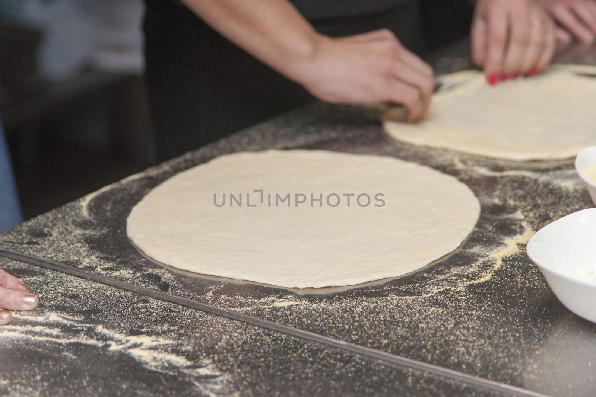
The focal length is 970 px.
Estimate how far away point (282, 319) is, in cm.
76.9
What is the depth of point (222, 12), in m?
1.066
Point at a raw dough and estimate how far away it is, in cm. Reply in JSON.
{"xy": [303, 226], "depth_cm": 89.5}
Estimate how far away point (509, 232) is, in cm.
87.1
